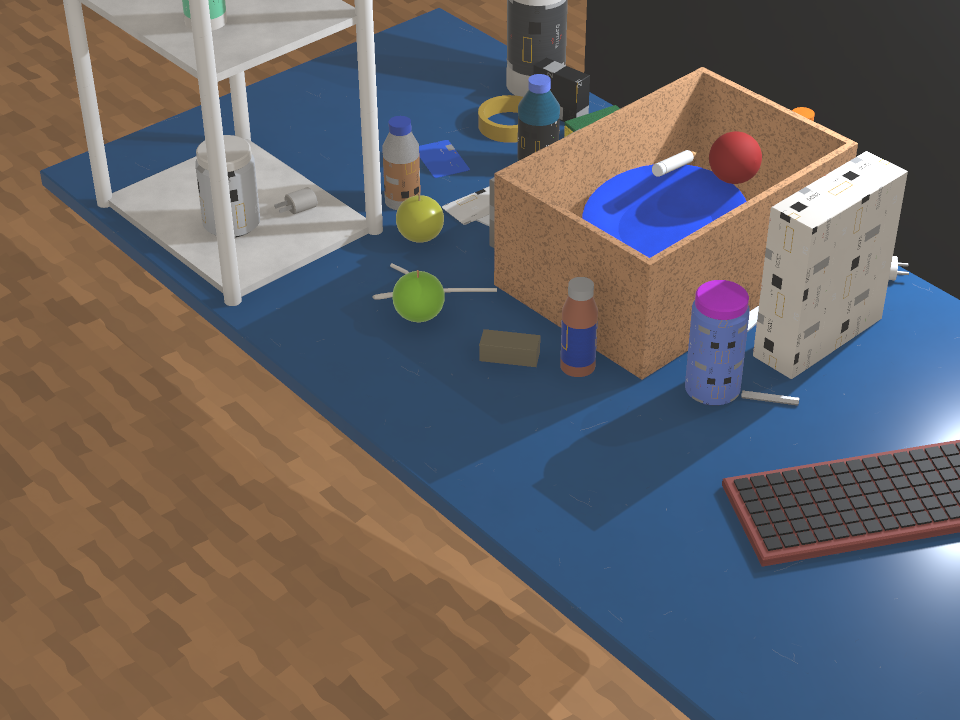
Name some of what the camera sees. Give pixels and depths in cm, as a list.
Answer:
- keyboard (849,503): 193.5 cm

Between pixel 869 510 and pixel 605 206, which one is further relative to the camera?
pixel 605 206

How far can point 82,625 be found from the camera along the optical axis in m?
2.918

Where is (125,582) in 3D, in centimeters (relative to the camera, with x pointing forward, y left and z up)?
(299.3, 60.0, -37.7)

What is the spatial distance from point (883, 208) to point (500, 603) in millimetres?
1139

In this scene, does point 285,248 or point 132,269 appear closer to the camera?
point 285,248

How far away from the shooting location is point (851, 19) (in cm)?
265.2

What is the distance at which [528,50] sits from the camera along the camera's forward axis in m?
2.581

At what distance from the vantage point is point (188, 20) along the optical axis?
2130 mm

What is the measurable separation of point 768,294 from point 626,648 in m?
0.509

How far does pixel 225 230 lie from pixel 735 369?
0.643 meters

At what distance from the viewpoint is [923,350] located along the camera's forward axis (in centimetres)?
216.9

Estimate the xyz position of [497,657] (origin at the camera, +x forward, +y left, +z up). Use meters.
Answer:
(2.862, -0.028, -0.481)

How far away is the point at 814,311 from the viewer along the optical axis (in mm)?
2083

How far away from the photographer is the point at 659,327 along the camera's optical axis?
6.869 ft

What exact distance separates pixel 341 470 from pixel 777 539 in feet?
4.702

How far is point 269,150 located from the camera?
252.6 centimetres

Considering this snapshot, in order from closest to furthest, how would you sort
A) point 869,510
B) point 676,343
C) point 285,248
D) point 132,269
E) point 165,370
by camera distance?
point 869,510 < point 676,343 < point 285,248 < point 165,370 < point 132,269
